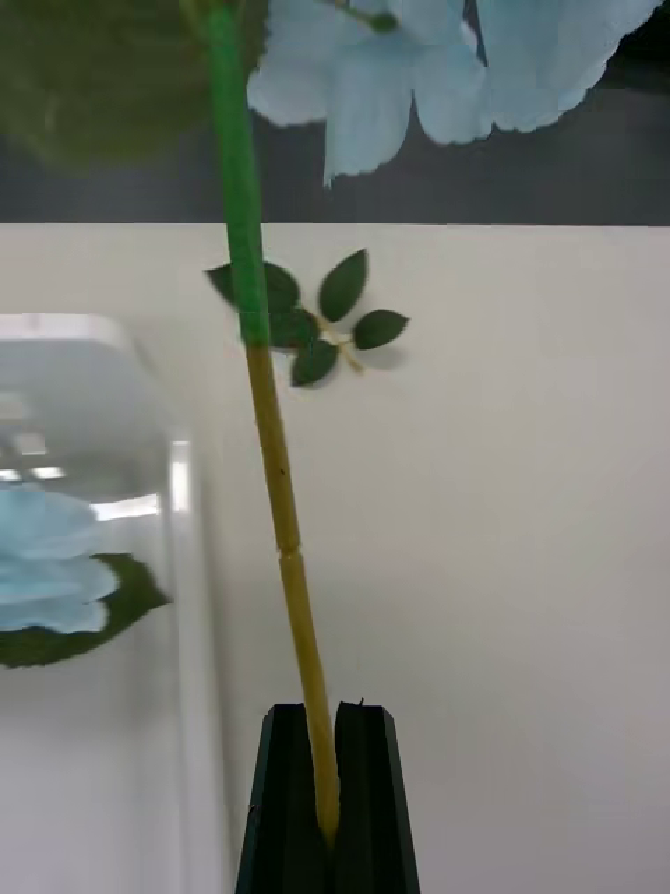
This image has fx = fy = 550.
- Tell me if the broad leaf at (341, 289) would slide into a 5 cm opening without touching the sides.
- Yes.
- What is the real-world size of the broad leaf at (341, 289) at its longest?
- 4.8 cm.
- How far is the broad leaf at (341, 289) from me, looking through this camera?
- 41.5 cm.
